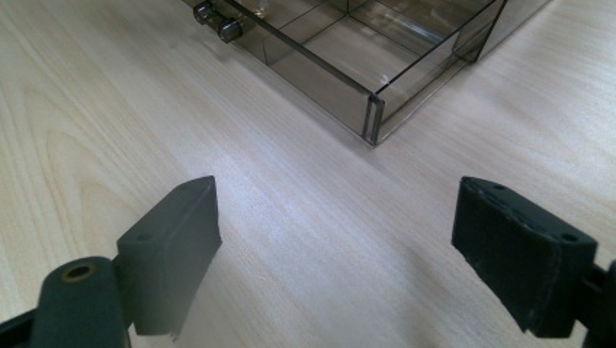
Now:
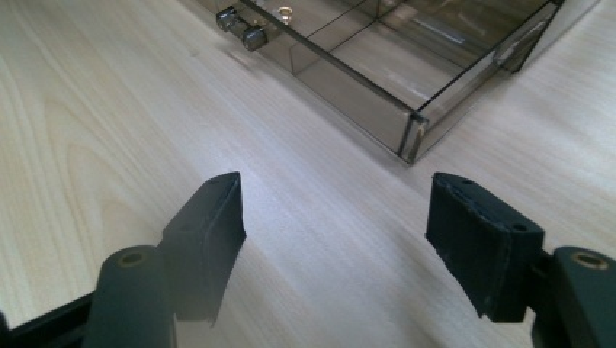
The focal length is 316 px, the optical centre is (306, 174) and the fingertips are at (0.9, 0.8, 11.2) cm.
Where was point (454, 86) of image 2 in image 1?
[412, 72]
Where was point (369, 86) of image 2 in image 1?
[334, 73]
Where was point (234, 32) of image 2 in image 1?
[210, 25]
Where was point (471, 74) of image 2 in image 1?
[429, 62]
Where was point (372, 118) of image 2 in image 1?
[338, 103]
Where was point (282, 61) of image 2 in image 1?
[256, 52]
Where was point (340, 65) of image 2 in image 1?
[309, 55]
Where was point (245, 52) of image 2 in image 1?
[221, 44]
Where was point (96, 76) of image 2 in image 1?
[76, 66]
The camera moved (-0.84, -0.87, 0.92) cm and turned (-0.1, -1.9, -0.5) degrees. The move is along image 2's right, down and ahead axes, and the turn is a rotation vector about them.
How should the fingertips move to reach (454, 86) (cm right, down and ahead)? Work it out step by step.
Same point in image 1: (412, 72)
Lens distortion: small
Corrected for the turn = (412, 72) rotated by (0.1, 1.9, 0.5) degrees = (425, 71)
Shift in x = 425 - 454 = -29 px
Pixels from centre = 425 - 306 = 119 px
Depth = (focal length × move right - pixels from centre × move ahead) / shift = (316 × (-0.84) - 119 × 0.92) / (-29) = (-265.44 - 109.48) / (-29) = -374.92 / (-29) = 12.9 cm
Right of the camera = (x - centre x) × depth / focal length = (454 - 306) × 12.9 / 316 = 6.0 cm
Down from the camera = (y - centre y) × depth / focal length = (86 - 174) × 12.9 / 316 = -3.6 cm
Offset = (right, down, depth) - fingertips = (6.0, -3.6, 12.9) - (0.9, 0.8, 11.2) = (5.1, -4.4, 1.7) cm
Would the fingertips close on that exact spot? no
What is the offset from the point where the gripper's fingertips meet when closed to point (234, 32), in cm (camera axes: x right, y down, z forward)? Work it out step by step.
Same point in image 1: (210, 25)
Lens distortion: small, but the point shifts too little to triangulate reliably
Depth by eye ≈ 17.1 cm
Right of the camera = (x - centre x) × depth / focal length = (234 - 306) × 17.1 / 316 = -3.9 cm
Down from the camera = (y - centre y) × depth / focal length = (32 - 174) × 17.1 / 316 = -7.7 cm
Offset = (right, down, depth) - fingertips = (-3.9, -7.7, 17.1) - (0.9, 0.8, 11.2) = (-4.8, -8.5, 5.9) cm
Would the fingertips close on that exact spot? no
